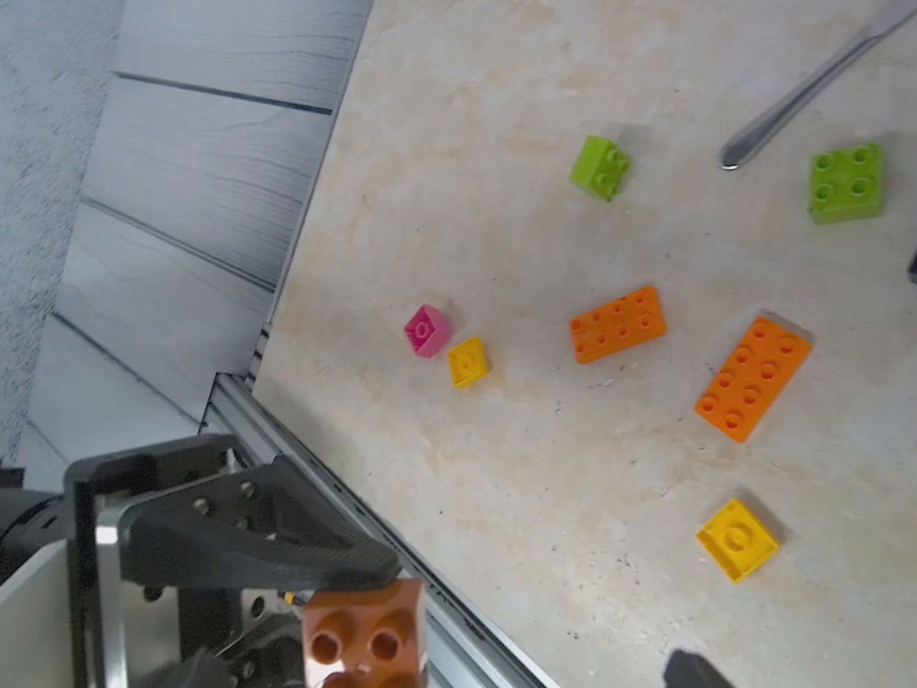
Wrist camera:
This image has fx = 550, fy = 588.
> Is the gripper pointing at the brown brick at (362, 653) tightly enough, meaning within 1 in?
no
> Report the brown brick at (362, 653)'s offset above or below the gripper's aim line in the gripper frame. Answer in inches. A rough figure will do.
down: 2 in
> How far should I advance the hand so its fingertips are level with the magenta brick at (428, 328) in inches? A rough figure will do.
15 in
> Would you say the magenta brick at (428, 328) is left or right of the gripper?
left
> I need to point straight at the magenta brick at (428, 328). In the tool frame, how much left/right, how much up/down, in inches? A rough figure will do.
left: 1 in and down: 4 in
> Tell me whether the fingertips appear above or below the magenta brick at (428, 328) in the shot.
below
